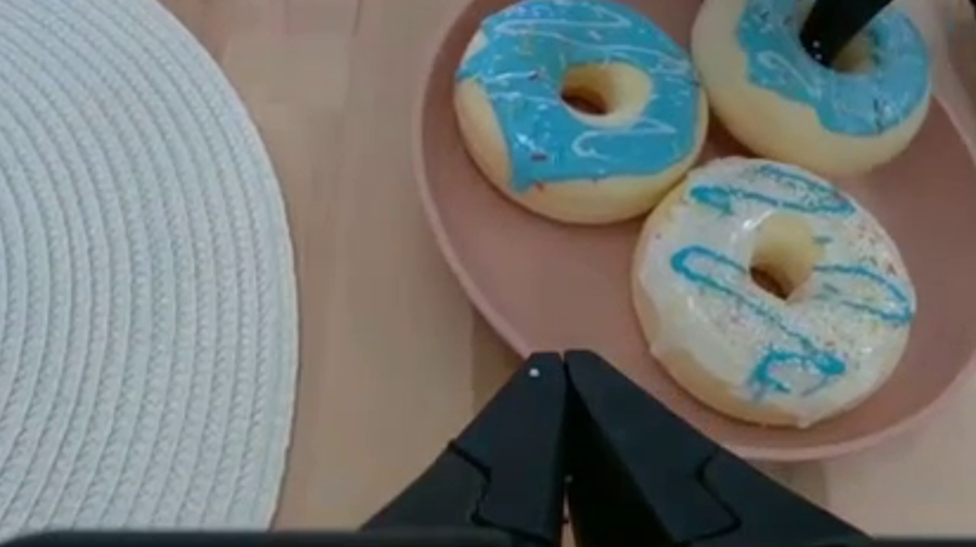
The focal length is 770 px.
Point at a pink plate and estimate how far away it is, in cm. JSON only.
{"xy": [543, 271], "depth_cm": 23.1}
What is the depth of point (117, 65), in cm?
24.9
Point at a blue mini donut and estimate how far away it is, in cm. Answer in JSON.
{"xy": [583, 166], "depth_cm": 22.6}
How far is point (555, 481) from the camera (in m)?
0.07
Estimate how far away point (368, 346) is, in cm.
22.2
